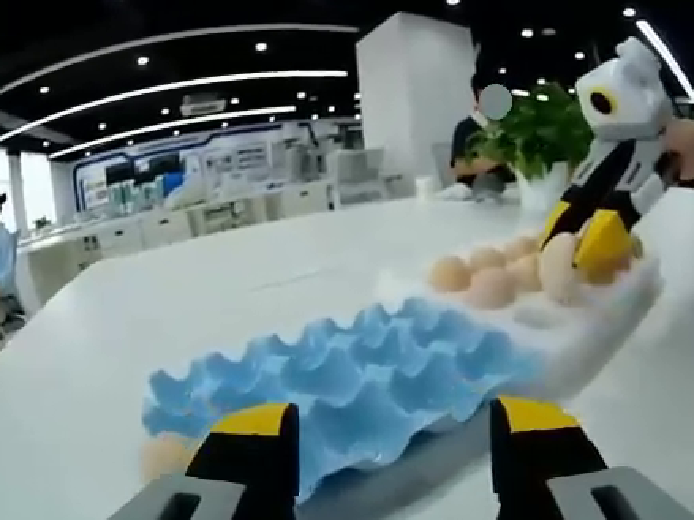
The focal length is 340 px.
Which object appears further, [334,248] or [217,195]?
[217,195]

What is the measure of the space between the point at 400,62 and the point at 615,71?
3.588 meters

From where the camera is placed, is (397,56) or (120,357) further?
(397,56)

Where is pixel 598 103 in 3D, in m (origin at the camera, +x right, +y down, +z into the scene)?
(0.202, -0.128, 0.194)

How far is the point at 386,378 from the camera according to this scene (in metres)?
0.179

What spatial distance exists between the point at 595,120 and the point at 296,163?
3.520 meters

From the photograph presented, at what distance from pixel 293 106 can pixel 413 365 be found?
608.4 cm

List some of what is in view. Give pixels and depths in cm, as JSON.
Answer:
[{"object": "pale egg", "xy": [560, 271], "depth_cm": 21.1}, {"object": "blue egg tray", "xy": [359, 381], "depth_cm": 18.5}, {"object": "potted plant", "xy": [541, 128], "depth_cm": 63.6}, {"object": "white tray", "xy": [612, 321], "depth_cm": 20.8}]

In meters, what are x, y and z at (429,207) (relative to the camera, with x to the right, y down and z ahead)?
(0.244, -0.156, 0.973)

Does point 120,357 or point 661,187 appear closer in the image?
point 661,187

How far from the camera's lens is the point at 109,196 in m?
4.788

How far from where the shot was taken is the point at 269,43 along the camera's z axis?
387.2cm

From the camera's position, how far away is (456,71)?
10.859 feet

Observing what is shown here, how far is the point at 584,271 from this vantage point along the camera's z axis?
0.202 metres

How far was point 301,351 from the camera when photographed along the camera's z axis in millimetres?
245

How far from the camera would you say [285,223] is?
3.274ft

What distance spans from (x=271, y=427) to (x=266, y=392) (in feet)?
0.361

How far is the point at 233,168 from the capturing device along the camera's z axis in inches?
222.72
